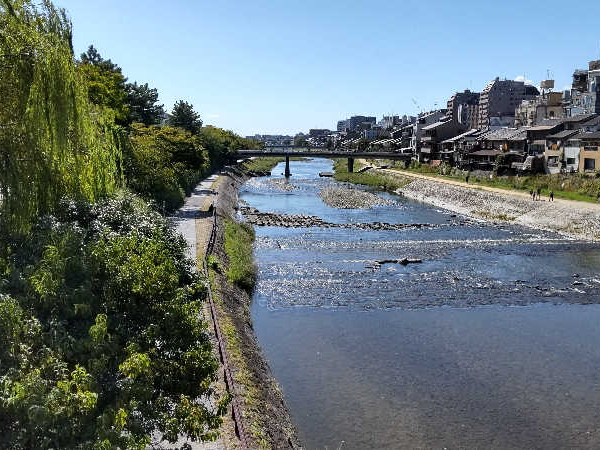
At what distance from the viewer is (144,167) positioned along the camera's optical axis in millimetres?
35006

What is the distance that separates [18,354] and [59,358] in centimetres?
47

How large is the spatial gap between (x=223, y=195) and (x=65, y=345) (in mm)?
48499

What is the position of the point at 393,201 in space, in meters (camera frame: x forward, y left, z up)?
(62.59, -10.67, 2.67)

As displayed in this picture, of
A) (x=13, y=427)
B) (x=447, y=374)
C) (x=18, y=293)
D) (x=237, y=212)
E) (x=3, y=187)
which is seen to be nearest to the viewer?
(x=13, y=427)

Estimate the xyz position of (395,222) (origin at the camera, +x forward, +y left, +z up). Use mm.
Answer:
(45779, -7972, 205)

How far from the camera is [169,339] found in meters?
9.04

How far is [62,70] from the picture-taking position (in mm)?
10667

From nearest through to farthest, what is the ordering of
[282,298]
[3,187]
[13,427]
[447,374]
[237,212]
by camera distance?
[13,427] → [3,187] → [447,374] → [282,298] → [237,212]

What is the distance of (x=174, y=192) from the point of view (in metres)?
41.6

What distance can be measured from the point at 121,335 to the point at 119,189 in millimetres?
7601

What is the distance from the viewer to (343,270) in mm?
28465

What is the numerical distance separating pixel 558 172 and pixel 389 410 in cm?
5289

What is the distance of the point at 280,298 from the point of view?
23.7 metres

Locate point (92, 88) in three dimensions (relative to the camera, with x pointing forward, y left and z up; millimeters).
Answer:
(35700, 13041, 8602)

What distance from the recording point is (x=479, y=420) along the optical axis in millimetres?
13550

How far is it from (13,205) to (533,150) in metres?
66.3

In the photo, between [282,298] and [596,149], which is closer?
[282,298]

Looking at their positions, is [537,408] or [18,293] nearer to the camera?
[18,293]

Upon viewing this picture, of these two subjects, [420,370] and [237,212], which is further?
[237,212]

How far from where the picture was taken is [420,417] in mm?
13687

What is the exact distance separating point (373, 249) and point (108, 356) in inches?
1070

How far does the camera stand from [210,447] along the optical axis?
34.0ft
